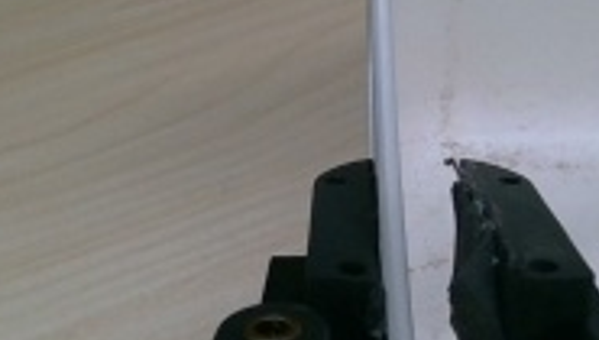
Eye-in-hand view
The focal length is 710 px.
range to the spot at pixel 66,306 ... 230 mm
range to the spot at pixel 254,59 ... 287 mm
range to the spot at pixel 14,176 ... 260 mm
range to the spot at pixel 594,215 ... 215 mm
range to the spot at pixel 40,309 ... 230 mm
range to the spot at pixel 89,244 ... 242 mm
